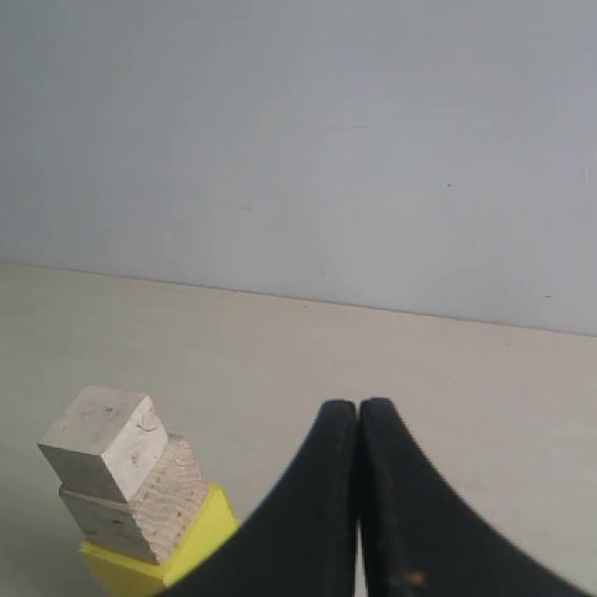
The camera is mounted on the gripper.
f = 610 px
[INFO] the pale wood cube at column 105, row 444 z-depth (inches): 11.6
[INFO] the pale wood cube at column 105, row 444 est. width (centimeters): 5.2
